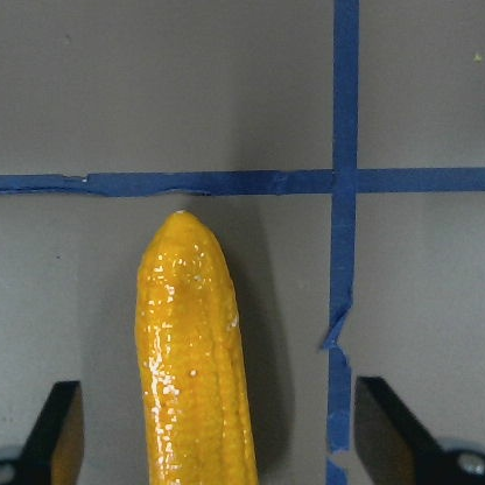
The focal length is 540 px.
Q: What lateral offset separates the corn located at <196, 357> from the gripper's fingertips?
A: 0.5 centimeters left
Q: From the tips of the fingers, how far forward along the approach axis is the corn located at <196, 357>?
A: ~3.6 centimeters
